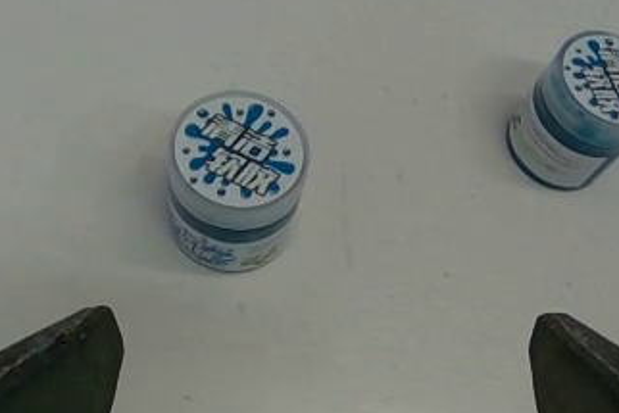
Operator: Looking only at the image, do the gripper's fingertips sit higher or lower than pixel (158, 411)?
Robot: Higher
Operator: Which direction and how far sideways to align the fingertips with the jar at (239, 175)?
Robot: Left by 4.4 centimeters
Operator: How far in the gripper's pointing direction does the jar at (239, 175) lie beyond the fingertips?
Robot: 15.3 centimeters
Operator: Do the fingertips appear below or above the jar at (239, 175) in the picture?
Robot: Below
